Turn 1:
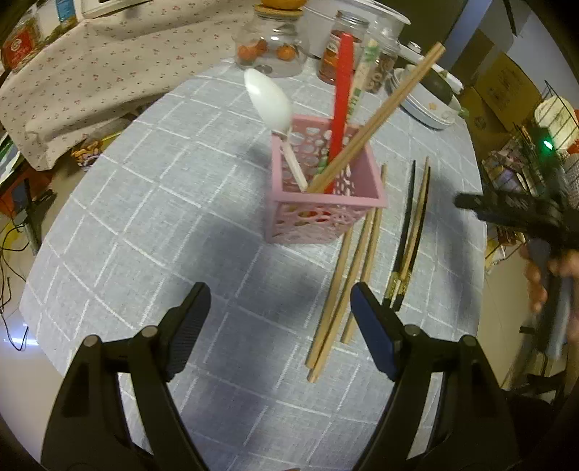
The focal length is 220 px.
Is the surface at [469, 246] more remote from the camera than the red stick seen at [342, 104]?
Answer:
Yep.
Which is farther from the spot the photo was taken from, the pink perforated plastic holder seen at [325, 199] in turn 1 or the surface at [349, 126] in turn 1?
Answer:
I think the surface at [349, 126] in turn 1.
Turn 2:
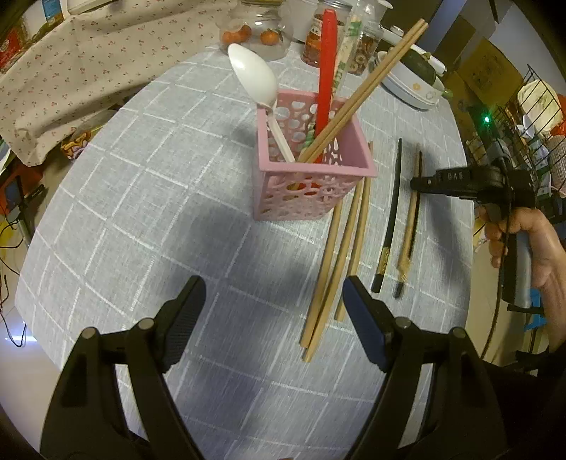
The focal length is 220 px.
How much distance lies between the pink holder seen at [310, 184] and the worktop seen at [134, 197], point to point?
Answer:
Estimated: 17.8 centimeters.
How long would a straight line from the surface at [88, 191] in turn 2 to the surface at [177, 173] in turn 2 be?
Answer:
Estimated: 12.0 centimeters.
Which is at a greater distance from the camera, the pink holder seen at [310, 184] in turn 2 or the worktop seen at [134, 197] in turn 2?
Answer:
Looks like the worktop.
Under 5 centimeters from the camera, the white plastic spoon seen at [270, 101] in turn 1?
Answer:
Nope.
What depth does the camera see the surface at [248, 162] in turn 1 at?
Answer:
Close to 24.7 centimeters.
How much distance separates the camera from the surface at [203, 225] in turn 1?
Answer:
21.3 centimeters.
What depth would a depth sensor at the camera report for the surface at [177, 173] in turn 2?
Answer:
Somewhere near 21.1 centimeters.
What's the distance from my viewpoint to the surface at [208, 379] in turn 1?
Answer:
Roughly 16.1 centimeters from the viewpoint.
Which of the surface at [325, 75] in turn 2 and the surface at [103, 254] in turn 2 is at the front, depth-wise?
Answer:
The surface at [325, 75] in turn 2 is closest.
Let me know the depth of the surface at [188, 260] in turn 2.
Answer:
Estimated at 18.6 centimeters.
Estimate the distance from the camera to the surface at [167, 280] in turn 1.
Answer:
18.8 centimeters.
